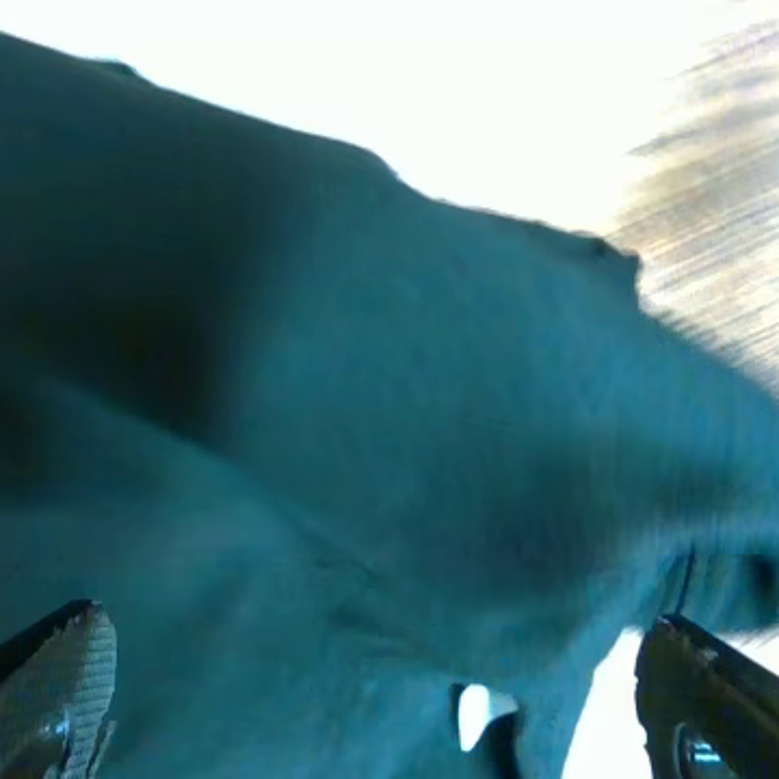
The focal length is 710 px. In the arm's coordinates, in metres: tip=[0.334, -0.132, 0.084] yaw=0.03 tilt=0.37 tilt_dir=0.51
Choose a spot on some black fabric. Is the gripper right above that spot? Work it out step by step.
Black fabric: at (308, 418)
Going straight down, the gripper lands at: (262, 428)
Offset right in the picture ≈ 0.012 m
Offset up in the picture ≈ 0.002 m
Picture right, in the arm's axes = (cos(yaw), sin(yaw)) = (cos(0.03), sin(0.03)) = (1.000, 0.030)
Picture up, in the arm's axes = (-sin(yaw), cos(yaw)) = (-0.030, 1.000)
Move = offset right · picture right + offset up · picture up = 0.012 · (1.000, 0.030) + 0.002 · (-0.030, 1.000) = (0.012, 0.002) m
Target = tip + move = (0.334, -0.132) + (0.012, 0.002) = (0.346, -0.130) m
Length of the move = √(0.012² + 0.002²) = 0.012 m
Lined up (within 0.02 m)? 0.012 < 0.02, so yes
